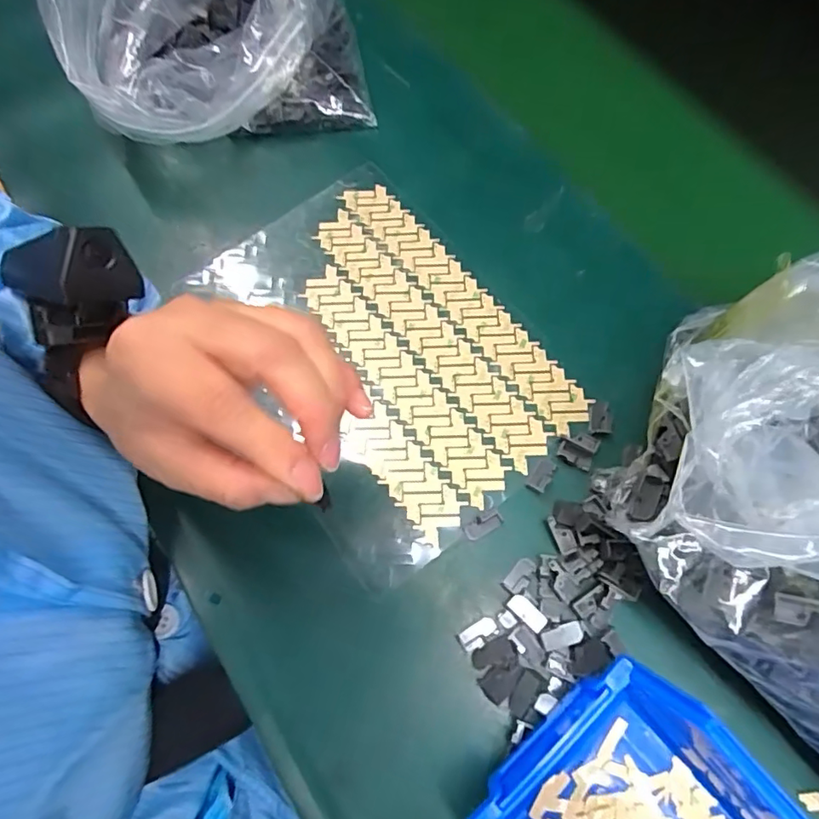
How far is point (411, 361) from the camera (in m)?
0.345
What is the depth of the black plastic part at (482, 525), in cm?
30.5
